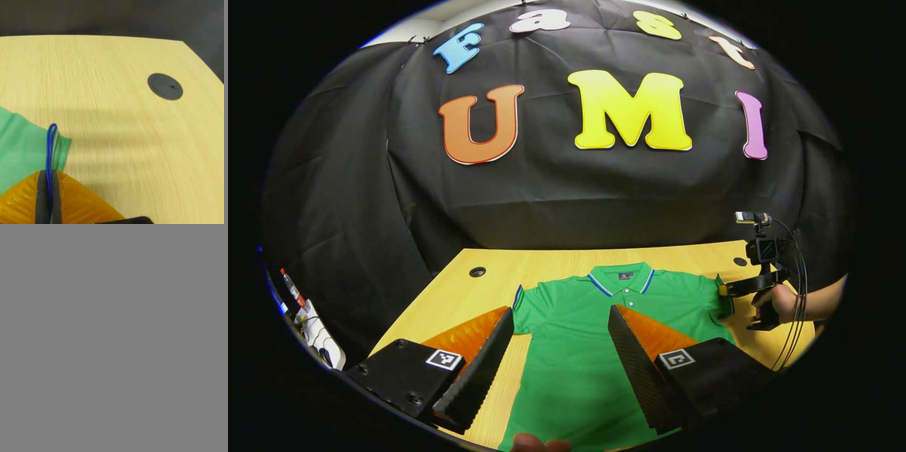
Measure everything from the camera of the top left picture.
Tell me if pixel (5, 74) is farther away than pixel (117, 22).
No.
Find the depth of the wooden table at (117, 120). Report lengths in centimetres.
20.4 cm.
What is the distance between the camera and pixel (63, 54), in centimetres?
The camera is 26.3 cm from pixel (63, 54).
